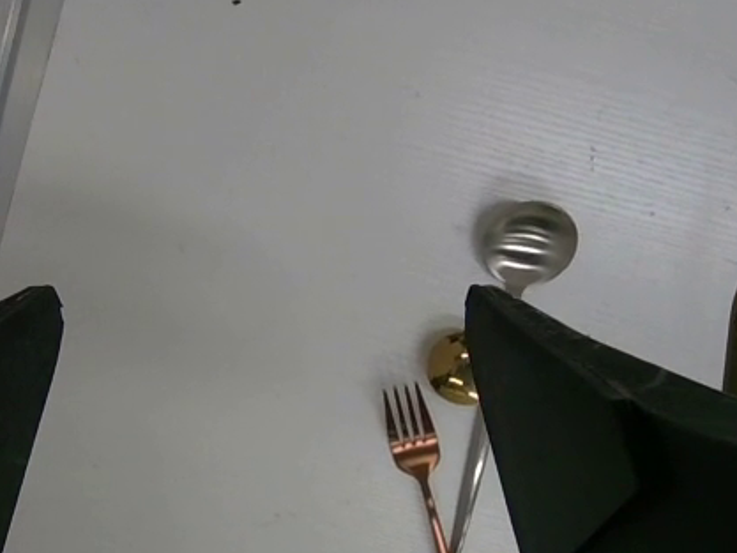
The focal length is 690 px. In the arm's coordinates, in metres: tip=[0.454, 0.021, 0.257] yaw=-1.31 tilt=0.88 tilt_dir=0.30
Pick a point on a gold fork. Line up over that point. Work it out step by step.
Gold fork: at (414, 446)
Where the gripper would land: (294, 249)
Offset right in the picture: about 0.067 m
Offset up in the picture: about -0.110 m
Picture right, in the arm's axes = (cos(yaw), sin(yaw)) = (cos(-1.31), sin(-1.31)) = (0.258, -0.966)
Picture up, in the arm's axes = (-sin(yaw), cos(yaw)) = (0.966, 0.258)
Move = offset right * picture right + offset up * picture up = 0.067 * (0.258, -0.966) + (-0.110) * (0.966, 0.258) = (-0.089, -0.093) m
New position = tip + move = (0.454, 0.021) + (-0.089, -0.093) = (0.365, -0.072) m
Distance to move = sqrt((-0.089)^2 + (-0.093)^2) = 0.129 m
Already lined up (within 0.02 m)? 0.129 >= 0.02, so no
